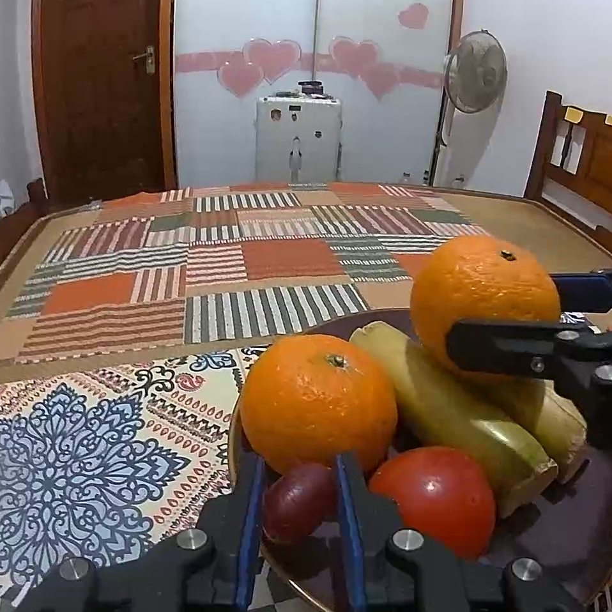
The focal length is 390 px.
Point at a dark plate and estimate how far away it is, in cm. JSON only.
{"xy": [570, 548], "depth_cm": 12.6}
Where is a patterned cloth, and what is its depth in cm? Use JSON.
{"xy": [46, 459], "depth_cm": 17.2}
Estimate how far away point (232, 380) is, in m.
0.22
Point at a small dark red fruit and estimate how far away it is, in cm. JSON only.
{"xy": [299, 506], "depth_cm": 10.4}
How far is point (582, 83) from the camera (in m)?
0.93
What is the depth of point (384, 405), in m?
0.15
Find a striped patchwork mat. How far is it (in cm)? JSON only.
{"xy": [200, 273], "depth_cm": 69.4}
